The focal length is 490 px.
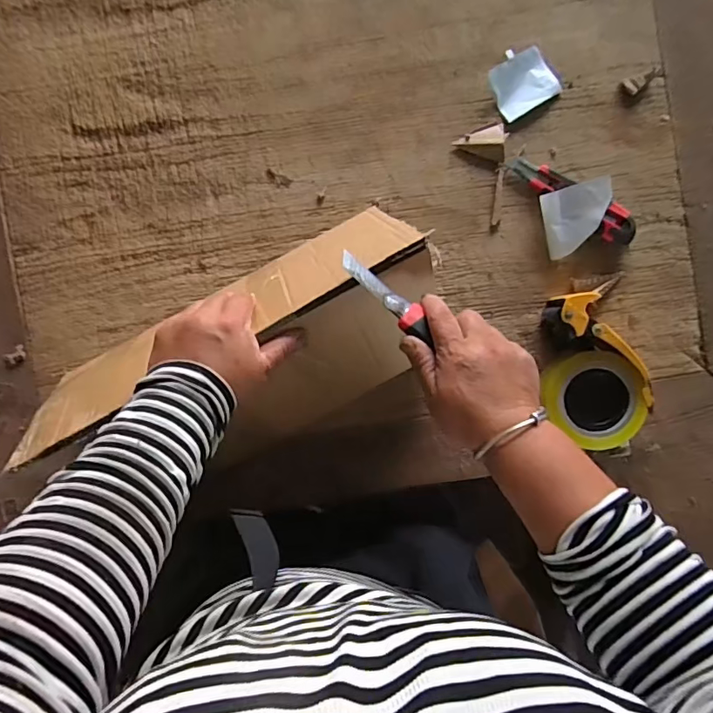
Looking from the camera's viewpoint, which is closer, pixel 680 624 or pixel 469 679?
pixel 469 679

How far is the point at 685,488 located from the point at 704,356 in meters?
0.945

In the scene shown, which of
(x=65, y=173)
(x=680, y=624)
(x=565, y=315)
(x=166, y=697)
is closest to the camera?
(x=166, y=697)

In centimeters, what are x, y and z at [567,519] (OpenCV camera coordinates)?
(14.7, 11.4, 34.5)

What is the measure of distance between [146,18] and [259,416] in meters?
0.496

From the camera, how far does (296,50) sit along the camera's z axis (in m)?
0.589

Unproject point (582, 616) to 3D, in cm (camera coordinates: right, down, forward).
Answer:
(16.0, 18.4, 34.9)

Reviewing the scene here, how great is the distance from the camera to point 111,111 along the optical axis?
23.37 inches

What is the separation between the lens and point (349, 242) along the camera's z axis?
0.502 meters

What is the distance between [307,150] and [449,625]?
53.6cm

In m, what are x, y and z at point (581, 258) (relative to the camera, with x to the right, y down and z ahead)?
(0.272, -0.118, 0.595)

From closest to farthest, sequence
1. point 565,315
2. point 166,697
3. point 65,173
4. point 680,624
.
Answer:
1. point 166,697
2. point 680,624
3. point 565,315
4. point 65,173

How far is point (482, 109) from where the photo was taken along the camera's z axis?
0.591 metres

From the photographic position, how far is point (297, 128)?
598 millimetres

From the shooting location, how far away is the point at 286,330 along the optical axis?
438mm

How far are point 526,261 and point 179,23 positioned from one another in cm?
50.6

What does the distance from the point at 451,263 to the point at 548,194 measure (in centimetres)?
13.6

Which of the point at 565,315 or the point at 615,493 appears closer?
the point at 615,493

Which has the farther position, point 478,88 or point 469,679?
point 478,88

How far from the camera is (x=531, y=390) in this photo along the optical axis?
395 millimetres

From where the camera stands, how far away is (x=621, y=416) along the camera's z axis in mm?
561

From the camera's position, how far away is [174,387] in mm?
387

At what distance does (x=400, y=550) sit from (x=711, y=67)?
67.6 cm
